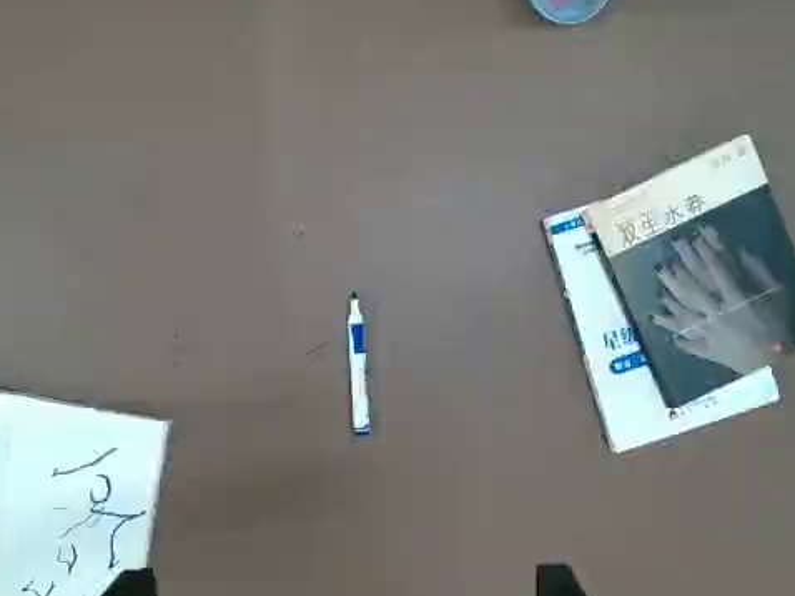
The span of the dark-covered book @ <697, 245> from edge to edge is 16.6 centimetres.
